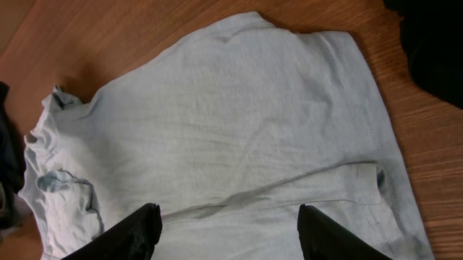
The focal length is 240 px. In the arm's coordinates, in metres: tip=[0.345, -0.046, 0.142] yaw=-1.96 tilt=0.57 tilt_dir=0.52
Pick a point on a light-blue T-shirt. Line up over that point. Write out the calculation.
Light-blue T-shirt: pixel (231, 115)
Spot straight below the gripper: (300, 152)
Error right in the picture ~ -0.075 m
Error up in the picture ~ 0.035 m
Picture right, in the arm's axes = (cos(yaw), sin(yaw)) = (cos(-1.96), sin(-1.96)) = (-0.379, -0.925)
Picture up, in the arm's axes = (-sin(yaw), cos(yaw)) = (0.925, -0.379)
Move = error right * picture right + error up * picture up = -0.075 * (-0.379, -0.925) + 0.035 * (0.925, -0.379) = (0.061, 0.056) m
Target = tip + move = (0.345, -0.046) + (0.061, 0.056) = (0.406, 0.010) m
Length of the move = sqrt(0.061**2 + 0.056**2) = 0.083 m
Lined up before moving (within 0.02 m)? 0.083 >= 0.02, so no
